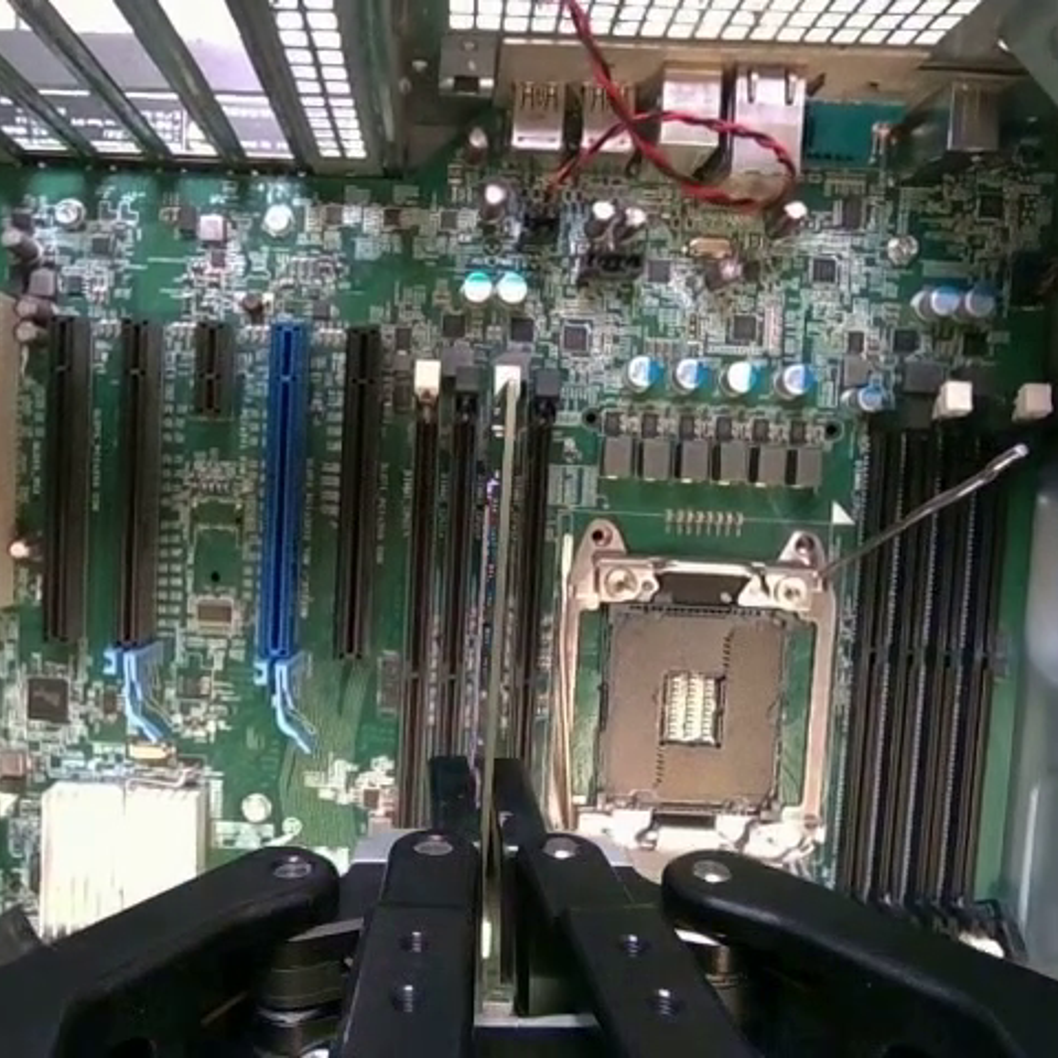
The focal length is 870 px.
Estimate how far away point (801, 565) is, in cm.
24.0
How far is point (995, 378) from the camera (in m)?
0.23
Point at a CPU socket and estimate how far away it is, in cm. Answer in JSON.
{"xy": [691, 686], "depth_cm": 24.2}
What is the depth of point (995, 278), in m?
0.23
